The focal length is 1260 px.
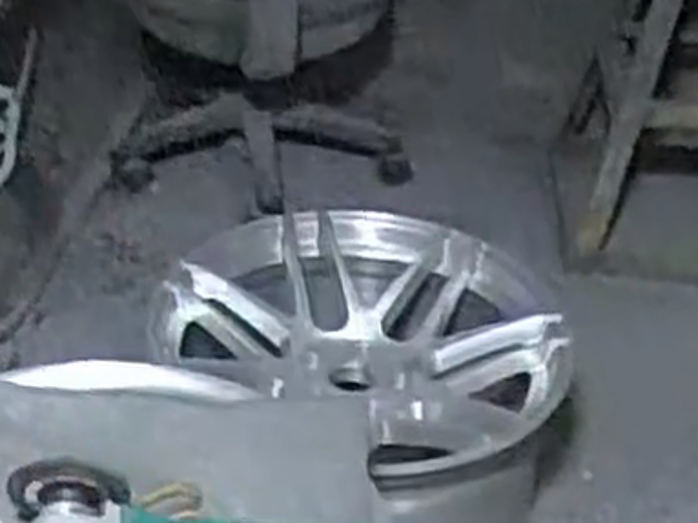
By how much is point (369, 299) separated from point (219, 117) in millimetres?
548

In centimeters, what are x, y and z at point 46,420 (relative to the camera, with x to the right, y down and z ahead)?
(-26.1, 13.7, 106.7)

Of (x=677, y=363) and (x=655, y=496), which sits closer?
(x=655, y=496)

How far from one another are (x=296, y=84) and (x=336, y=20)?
0.14 m

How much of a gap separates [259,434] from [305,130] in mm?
1030

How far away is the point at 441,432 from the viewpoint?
134.6cm

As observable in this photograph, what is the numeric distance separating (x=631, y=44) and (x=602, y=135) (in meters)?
0.15

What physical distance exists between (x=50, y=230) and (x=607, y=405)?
810mm

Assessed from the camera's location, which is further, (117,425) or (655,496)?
(655,496)

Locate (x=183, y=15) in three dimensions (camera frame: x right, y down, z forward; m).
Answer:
(-0.243, -0.360, 1.835)

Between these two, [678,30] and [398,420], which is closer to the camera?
[398,420]

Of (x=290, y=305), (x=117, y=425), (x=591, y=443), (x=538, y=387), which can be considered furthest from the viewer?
(x=591, y=443)

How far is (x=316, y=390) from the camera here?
1.44m

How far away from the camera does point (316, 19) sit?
188.6cm

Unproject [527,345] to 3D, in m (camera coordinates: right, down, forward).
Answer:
(0.201, 0.095, 1.436)

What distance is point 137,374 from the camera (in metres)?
1.12

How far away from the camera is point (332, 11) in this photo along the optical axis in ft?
6.17

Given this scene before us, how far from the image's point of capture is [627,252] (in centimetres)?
190.0

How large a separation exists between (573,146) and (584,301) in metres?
0.23

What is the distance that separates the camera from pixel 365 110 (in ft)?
6.78

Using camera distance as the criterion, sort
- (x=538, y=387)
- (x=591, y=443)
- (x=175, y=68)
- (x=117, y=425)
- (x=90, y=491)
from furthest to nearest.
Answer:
(x=175, y=68), (x=591, y=443), (x=538, y=387), (x=117, y=425), (x=90, y=491)

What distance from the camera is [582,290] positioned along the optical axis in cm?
185.9

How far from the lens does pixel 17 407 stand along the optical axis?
3.487 feet
